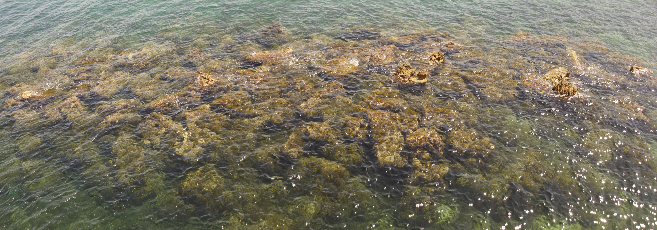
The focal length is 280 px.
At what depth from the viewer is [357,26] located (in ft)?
145

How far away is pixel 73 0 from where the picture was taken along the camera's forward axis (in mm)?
55062

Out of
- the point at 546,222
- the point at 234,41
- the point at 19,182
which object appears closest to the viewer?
the point at 546,222

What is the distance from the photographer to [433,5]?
50188 millimetres

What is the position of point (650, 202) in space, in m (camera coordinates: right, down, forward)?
(22.27, 6.06, 19.61)

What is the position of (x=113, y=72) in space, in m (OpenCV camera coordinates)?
(-26.67, -5.34, 35.19)

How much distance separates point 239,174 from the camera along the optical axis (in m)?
22.2

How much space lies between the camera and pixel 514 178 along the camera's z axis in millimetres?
21172

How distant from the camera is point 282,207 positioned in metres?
19.9

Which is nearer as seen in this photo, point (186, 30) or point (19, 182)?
point (19, 182)

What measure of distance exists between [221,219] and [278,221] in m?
3.96

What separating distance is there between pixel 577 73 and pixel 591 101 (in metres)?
5.88

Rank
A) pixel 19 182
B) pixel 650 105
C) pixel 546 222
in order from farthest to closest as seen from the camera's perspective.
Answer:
1. pixel 650 105
2. pixel 19 182
3. pixel 546 222

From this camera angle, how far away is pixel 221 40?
135ft

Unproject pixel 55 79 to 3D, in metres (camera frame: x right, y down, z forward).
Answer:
(-32.73, -4.23, 34.03)

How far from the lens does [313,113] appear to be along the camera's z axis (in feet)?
89.1

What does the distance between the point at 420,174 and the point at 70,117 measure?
33.6 metres

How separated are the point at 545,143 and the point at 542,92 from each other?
802 centimetres

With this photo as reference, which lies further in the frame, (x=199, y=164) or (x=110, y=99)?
(x=110, y=99)

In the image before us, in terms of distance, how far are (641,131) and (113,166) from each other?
45.4m

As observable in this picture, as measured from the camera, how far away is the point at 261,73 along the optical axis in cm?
3328

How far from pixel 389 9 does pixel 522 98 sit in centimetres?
2794

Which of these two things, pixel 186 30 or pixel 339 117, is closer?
pixel 339 117
